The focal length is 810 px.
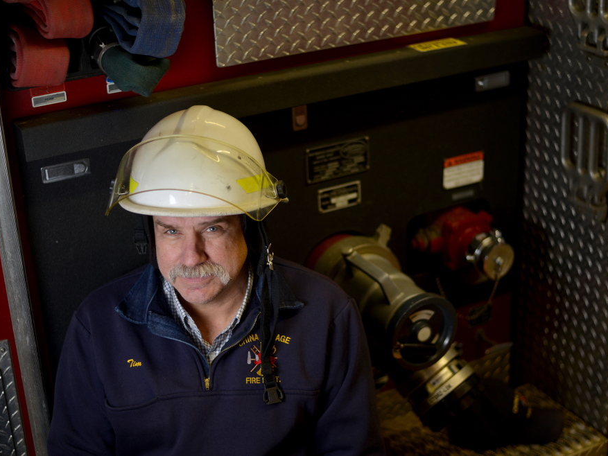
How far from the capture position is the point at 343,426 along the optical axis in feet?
8.01

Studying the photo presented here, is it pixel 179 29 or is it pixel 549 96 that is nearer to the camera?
pixel 179 29

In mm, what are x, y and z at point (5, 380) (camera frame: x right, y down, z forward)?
(-930, 474, 2528)

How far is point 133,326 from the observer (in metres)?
2.37

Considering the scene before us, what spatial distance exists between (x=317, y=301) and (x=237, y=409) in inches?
15.6

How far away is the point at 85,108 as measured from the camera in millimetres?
2350

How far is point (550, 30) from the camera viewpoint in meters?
2.91

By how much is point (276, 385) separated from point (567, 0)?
166cm

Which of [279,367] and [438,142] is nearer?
[279,367]

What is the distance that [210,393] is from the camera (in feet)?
7.59

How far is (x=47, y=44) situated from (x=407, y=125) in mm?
1314

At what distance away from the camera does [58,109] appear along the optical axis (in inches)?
92.7

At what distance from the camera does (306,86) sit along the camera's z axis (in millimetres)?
2569

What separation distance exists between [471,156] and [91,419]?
1680 millimetres

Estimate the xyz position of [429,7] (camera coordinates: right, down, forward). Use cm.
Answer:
(43, -76, 278)

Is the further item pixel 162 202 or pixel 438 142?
pixel 438 142

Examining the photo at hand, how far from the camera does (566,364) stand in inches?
127

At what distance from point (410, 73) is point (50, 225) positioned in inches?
49.8

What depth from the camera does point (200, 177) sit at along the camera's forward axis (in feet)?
7.22

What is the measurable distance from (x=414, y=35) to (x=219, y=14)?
29.6 inches

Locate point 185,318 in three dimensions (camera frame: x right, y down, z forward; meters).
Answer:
(-0.35, 0.27, 2.40)
